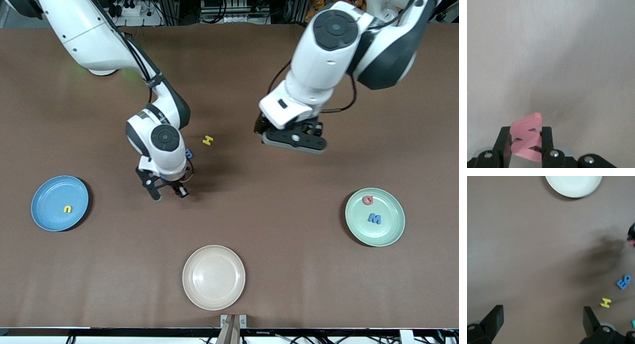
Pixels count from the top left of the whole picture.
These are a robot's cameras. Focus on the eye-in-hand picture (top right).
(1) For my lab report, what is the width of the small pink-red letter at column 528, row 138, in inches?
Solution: ~0.8 inches
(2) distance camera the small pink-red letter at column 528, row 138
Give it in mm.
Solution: ~142 millimetres
